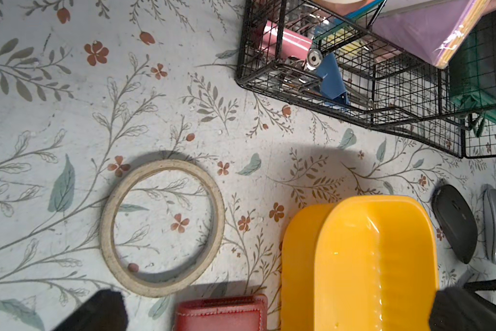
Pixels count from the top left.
(1) how far till the fingertips are even with the black mouse near [450, 207]
Reply in plain English.
Solution: Roughly 28cm ahead of the tips.
(2) What's the sideways correction so the jaws line up with the black mouse near [450, 207]? Reply in plain English.
Solution: About 24cm right, I think.
